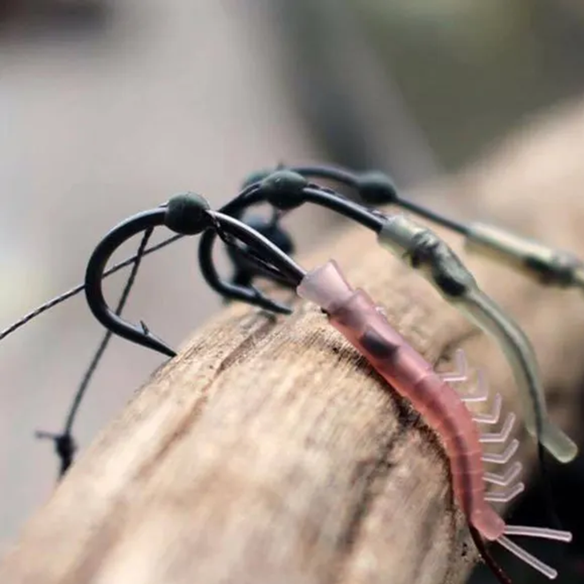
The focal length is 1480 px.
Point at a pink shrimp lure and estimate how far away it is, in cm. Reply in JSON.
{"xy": [437, 408], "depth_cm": 10.4}
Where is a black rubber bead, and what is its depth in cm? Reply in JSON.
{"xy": [284, 190], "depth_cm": 11.1}
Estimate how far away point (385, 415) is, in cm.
10.5
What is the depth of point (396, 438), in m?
0.104
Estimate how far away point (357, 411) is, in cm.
10.3
